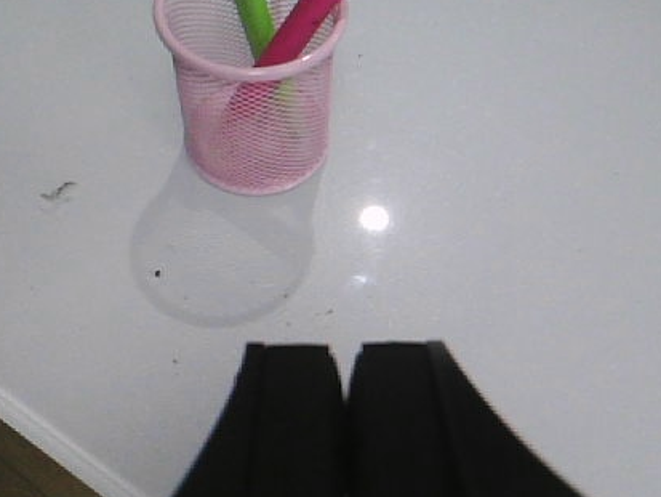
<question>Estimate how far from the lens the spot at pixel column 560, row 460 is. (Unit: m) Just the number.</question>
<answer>0.359</answer>
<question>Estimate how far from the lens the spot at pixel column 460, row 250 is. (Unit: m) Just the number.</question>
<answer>0.410</answer>
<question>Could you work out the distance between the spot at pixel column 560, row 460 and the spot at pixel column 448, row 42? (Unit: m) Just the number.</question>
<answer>0.258</answer>
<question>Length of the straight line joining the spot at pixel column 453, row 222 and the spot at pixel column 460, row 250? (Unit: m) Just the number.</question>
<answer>0.018</answer>
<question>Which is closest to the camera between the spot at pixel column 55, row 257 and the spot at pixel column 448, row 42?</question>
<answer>spot at pixel column 55, row 257</answer>
